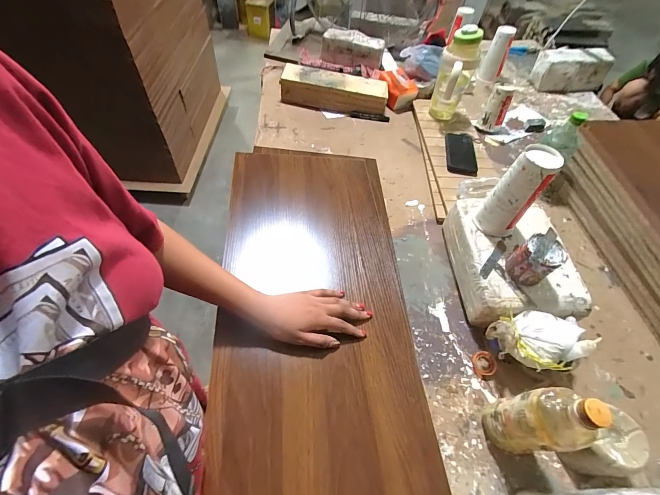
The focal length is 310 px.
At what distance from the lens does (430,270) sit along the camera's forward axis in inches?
27.42

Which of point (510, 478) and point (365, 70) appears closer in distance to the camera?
point (510, 478)

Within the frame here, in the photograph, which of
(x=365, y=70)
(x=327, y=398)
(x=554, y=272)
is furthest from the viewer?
(x=365, y=70)

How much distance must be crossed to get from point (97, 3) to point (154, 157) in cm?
73.2

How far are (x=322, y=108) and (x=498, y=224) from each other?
0.719m

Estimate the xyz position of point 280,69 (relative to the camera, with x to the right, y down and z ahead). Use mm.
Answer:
(-191, -690, 1194)

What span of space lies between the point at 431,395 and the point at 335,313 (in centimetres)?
22.7

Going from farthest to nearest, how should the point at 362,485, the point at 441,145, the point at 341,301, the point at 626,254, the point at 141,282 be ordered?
the point at 441,145 > the point at 626,254 > the point at 341,301 > the point at 362,485 > the point at 141,282

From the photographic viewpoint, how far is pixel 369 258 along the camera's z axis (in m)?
0.621

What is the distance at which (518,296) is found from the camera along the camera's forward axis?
547 mm

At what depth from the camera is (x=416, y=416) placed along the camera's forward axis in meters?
0.461

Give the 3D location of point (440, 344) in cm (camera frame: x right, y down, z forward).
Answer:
(21.3, 18.7, 59.3)

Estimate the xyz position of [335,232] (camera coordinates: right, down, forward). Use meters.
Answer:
(0.013, -0.032, 0.660)

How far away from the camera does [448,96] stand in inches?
38.09

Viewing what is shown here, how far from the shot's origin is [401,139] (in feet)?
3.262

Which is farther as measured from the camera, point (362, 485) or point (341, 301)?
point (341, 301)

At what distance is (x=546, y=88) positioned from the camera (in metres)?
1.196

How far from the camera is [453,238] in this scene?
692 mm

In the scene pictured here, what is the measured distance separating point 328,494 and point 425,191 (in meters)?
0.695

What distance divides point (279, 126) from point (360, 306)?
668mm

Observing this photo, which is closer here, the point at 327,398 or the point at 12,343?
the point at 12,343

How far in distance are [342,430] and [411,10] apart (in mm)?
1640

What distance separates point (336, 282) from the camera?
57.2cm
